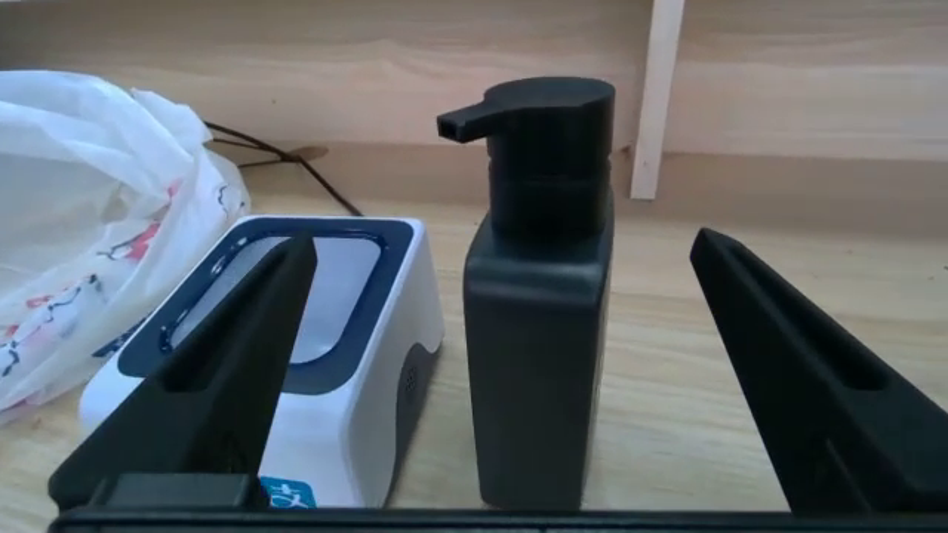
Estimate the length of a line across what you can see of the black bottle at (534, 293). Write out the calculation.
True size ≈ 3.3 cm
Edge pixels: (464, 293), (607, 294)
Apparent size = √((607 - 464)² + (294 - 293)²) = 143 px
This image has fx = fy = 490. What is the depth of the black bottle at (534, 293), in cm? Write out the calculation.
Depth = focal length × true size / apparent size = 490 × 3.3 / 143 = 11.3 cm
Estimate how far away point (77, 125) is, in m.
0.361
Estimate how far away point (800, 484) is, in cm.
8.0
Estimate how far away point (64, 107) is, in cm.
35.7
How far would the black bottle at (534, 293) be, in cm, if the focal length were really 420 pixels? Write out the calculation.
Depth = focal length × true size / apparent size = 420 × 3.3 / 143 = 9.7 cm
